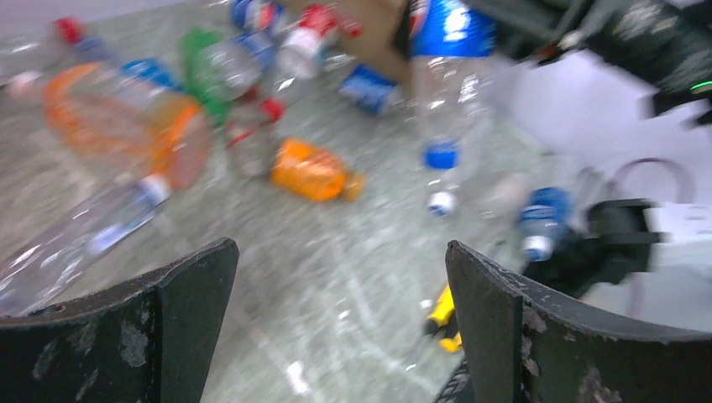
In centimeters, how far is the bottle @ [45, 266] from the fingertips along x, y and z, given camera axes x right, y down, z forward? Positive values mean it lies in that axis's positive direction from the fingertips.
(-26.7, 3.8, 16.6)
